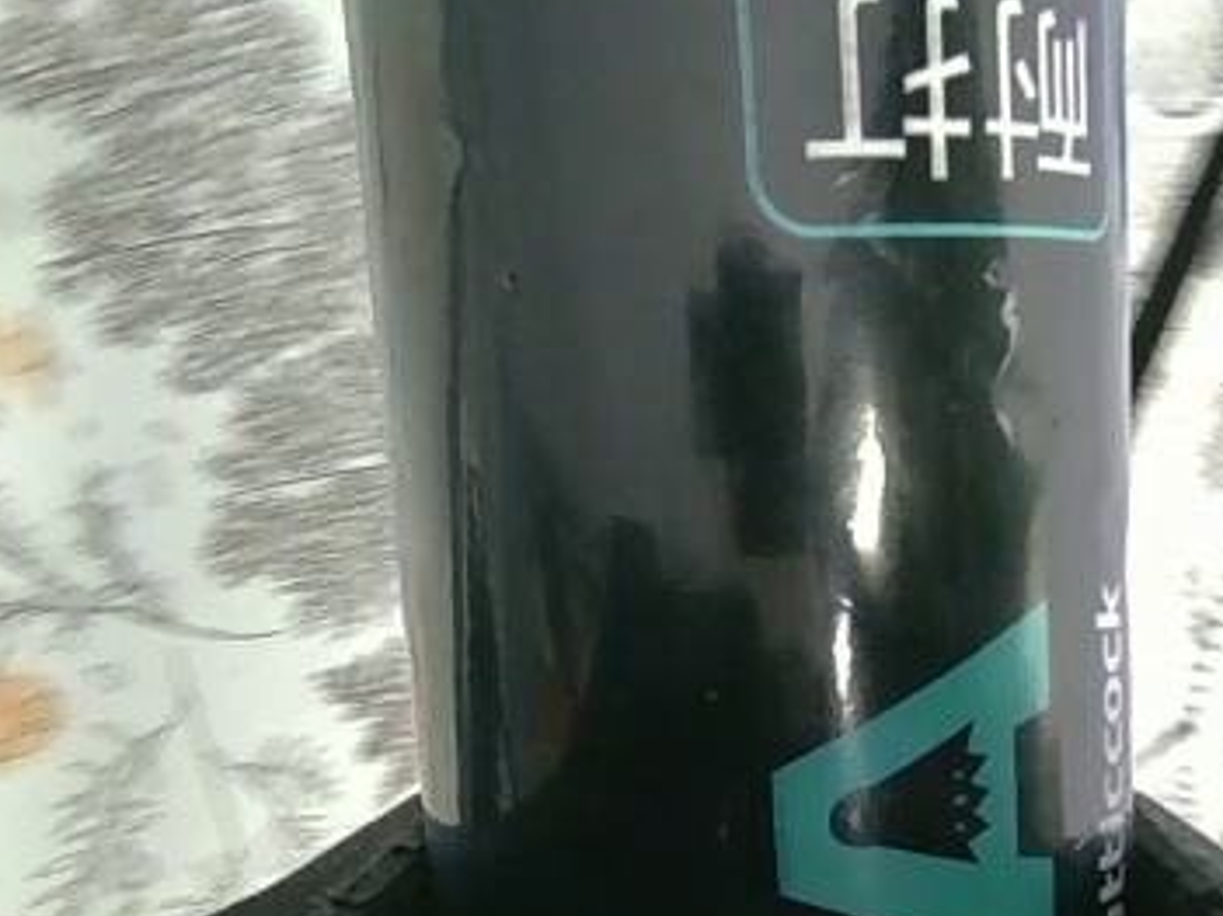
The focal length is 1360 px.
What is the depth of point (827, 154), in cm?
9.2
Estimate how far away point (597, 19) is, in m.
0.090
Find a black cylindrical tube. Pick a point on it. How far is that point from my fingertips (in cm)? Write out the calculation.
Where the fingertips would meet: pixel (788, 816), depth ≈ 14.9 cm
Black cylindrical tube: pixel (736, 78), depth ≈ 9.0 cm
Forward = object depth − fingertip depth = 9.0 − 14.9 = -5.9 cm
Right of the fingertips ≈ -0.3 cm
Down from the fingertips ≈ -5.7 cm
Total distance = √(forward² + right² + down²) = √((-5.9)² + (-0.3)² + (-5.7)²) = 8.2 cm
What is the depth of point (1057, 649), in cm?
10.5
